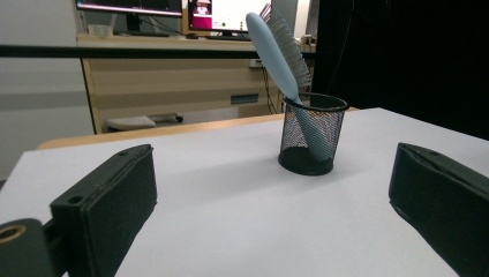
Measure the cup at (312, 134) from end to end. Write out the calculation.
Real size ≈ 12.6 cm
Edges: (308, 175), (317, 93)
Size in the image = √((317 - 308)² + (175 - 93)²) = 82 px
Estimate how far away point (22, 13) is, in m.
1.04
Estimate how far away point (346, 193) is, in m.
0.31
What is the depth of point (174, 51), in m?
1.07
